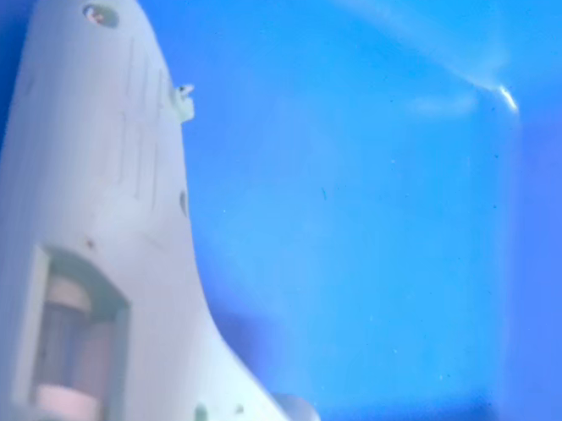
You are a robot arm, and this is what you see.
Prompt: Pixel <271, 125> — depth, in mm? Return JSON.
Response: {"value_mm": 181}

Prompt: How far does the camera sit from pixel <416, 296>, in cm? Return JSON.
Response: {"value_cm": 24.9}

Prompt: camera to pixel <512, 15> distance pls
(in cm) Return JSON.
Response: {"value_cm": 23.8}

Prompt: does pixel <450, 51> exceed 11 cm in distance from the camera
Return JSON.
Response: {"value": true}

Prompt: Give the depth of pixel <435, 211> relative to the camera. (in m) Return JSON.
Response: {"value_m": 0.261}

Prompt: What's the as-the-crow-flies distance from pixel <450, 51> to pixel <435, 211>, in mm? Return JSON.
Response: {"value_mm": 66}

